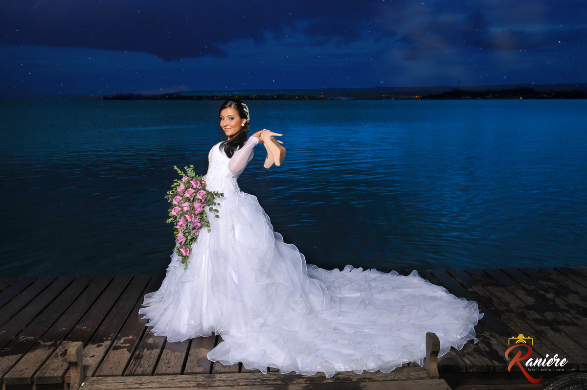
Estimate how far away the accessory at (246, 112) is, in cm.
416.6
